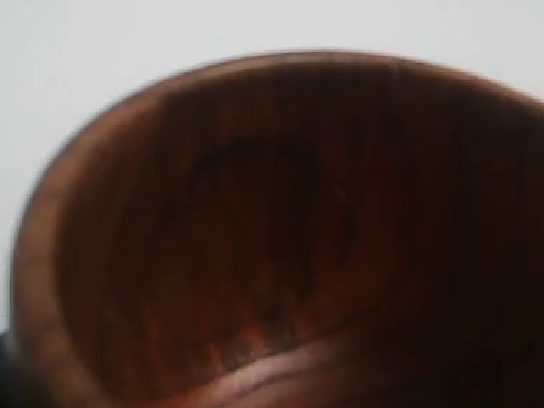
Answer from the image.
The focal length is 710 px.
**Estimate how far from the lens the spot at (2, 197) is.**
Approximately 187 mm

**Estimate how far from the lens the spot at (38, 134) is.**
Approximately 205 mm

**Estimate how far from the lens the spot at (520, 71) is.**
Approximately 240 mm

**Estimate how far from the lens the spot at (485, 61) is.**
Approximately 243 mm

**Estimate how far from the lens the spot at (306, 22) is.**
Approximately 256 mm

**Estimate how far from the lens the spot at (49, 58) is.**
Approximately 231 mm

